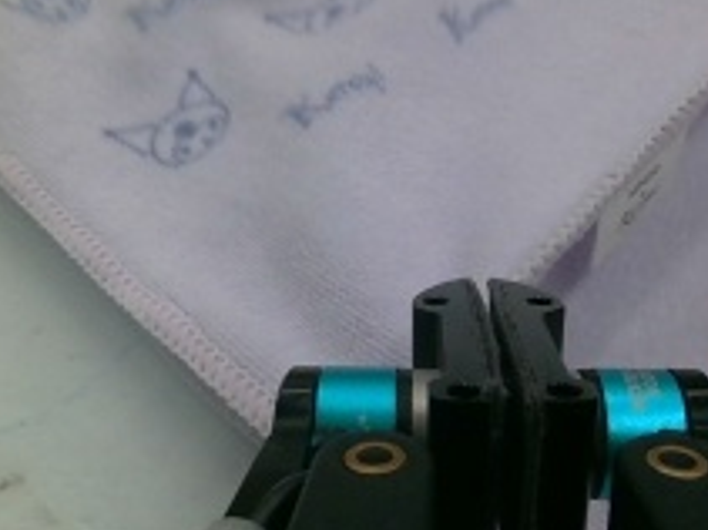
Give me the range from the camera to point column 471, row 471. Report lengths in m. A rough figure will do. 0.08 m
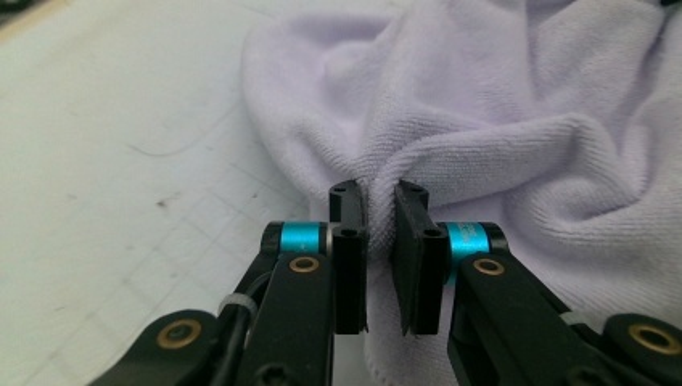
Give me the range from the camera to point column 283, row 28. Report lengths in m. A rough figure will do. 0.21 m
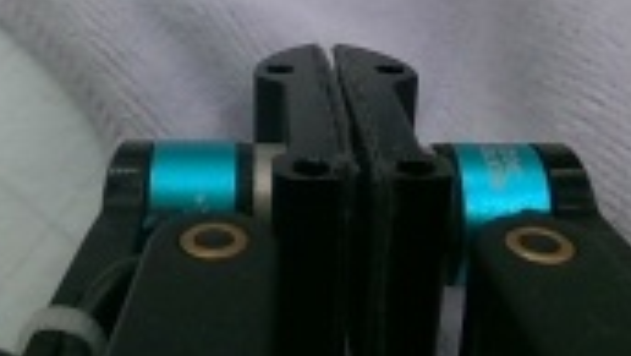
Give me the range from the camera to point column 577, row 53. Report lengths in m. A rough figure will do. 0.11 m
